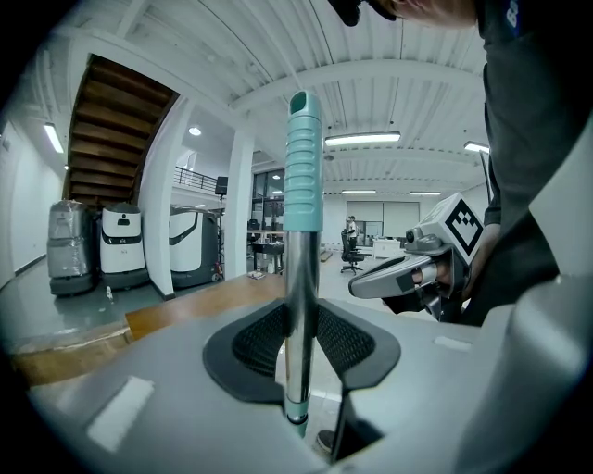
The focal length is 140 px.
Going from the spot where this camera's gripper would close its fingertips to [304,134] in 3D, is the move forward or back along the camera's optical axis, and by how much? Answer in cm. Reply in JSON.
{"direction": "back", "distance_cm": 3.3}

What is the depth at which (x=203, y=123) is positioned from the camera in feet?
12.957

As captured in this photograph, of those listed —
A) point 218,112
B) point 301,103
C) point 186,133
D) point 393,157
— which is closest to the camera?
point 301,103

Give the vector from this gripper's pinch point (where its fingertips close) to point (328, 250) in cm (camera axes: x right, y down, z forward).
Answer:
(139.1, 78.8, 637.7)

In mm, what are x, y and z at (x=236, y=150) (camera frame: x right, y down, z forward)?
(-897, -1192, 1754)

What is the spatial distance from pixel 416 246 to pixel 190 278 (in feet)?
6.892

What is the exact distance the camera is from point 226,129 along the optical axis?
15.077 ft

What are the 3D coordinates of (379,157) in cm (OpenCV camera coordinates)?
(165.6, -154.4, 244.4)

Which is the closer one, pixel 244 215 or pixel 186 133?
pixel 244 215

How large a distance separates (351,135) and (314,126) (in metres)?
2.324

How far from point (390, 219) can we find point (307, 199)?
6.753 m

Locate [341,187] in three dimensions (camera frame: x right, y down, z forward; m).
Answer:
(1.542, -1.643, 4.820)

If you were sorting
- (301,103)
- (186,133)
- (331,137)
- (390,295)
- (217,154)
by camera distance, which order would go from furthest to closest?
(217,154) > (186,133) > (331,137) > (390,295) > (301,103)

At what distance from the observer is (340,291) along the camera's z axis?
2.429 metres

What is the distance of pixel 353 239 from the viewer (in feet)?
16.992

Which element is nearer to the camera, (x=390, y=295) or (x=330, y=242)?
(x=390, y=295)

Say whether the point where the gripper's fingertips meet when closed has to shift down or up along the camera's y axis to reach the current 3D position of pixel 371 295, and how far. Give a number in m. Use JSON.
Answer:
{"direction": "down", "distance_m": 0.024}

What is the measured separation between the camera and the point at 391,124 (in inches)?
65.37

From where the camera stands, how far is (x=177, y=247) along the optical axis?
139.2 cm

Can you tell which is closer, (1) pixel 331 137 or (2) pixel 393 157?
(1) pixel 331 137

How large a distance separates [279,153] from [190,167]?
21.322 feet

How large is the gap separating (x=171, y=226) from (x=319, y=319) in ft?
6.762

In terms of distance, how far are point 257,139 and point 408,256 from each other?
8.438ft

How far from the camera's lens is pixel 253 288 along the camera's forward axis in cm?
84.2

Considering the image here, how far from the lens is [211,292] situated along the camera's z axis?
2.354 feet

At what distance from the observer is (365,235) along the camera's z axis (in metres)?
5.970

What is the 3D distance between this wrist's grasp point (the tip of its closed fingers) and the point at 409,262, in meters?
0.135
